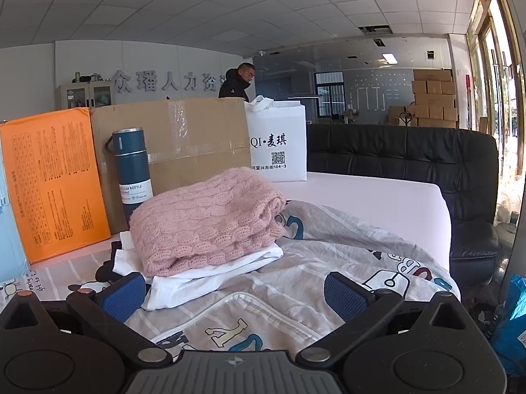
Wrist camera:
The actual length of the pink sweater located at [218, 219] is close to 21 cm.
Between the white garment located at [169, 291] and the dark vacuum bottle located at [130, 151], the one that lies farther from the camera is the dark vacuum bottle.
